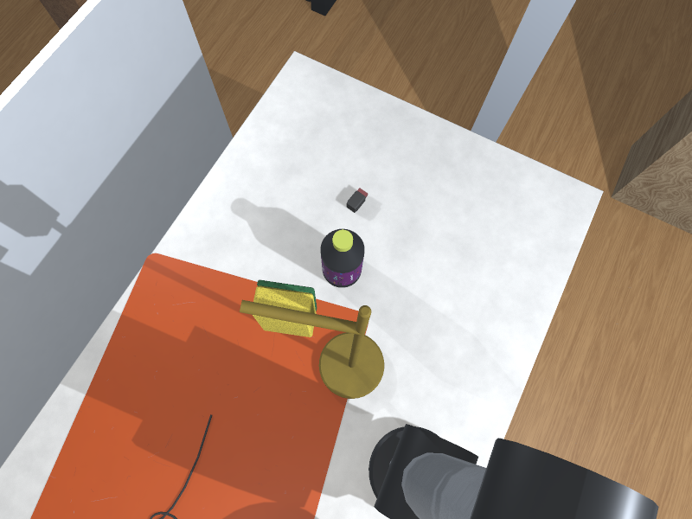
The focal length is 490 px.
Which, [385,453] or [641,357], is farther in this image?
[641,357]

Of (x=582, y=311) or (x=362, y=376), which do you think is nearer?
(x=362, y=376)

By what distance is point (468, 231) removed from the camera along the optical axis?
34.49 inches

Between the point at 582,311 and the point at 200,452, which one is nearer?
the point at 200,452

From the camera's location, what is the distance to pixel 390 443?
2.387 ft

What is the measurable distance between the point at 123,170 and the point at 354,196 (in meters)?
0.607

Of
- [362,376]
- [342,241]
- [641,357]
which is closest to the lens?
[342,241]

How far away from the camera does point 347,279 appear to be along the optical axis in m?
0.796

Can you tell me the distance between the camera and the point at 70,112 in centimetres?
91.8

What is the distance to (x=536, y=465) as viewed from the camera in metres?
0.288

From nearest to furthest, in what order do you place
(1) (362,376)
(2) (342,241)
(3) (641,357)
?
(2) (342,241), (1) (362,376), (3) (641,357)

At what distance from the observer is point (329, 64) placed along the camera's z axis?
212.9cm

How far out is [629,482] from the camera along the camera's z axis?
1615 mm

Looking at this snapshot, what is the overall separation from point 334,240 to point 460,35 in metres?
1.852

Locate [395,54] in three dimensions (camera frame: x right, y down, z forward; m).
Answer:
(0.220, -0.905, 2.151)

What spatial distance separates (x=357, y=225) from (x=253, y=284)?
0.212 meters

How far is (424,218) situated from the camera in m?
0.883

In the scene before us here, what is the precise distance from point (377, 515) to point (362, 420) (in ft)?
0.448

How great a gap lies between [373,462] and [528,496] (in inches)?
18.53

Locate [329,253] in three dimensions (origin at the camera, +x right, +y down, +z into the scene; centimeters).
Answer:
(-2.4, -0.9, 73.6)

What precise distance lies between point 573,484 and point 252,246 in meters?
0.672

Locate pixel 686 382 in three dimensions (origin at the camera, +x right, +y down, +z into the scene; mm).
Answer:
(1204, 436, 1721)

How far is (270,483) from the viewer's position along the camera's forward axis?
0.738m
